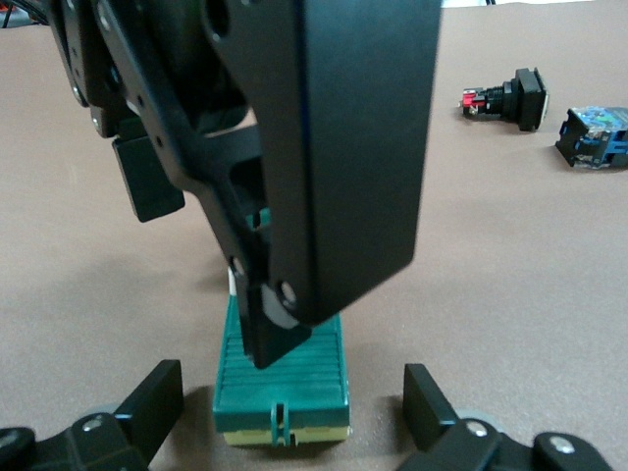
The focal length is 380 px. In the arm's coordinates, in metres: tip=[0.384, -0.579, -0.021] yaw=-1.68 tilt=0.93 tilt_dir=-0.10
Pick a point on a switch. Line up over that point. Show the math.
Switch: at (283, 377)
Spot straight below the gripper: (293, 383)
Gap right in the picture ≈ 0.000 m
Gap up in the picture ≈ -0.019 m
Picture right, in the arm's axes = (cos(yaw), sin(yaw)) = (cos(-1.68), sin(-1.68)) = (-0.109, -0.994)
Picture up, in the arm's axes = (-sin(yaw), cos(yaw)) = (0.994, -0.109)
Move = gap right × picture right + gap up × picture up = 0.000 × (-0.109, -0.994) + (-0.019) × (0.994, -0.109) = (-0.019, 0.002) m
Goal = tip + move = (0.384, -0.579) + (-0.019, 0.002) = (0.365, -0.577) m
Length of the move = √((-0.019)² + 0.002²) = 0.019 m
Lined up already (within 0.02 m)? 0.019 < 0.02, so yes
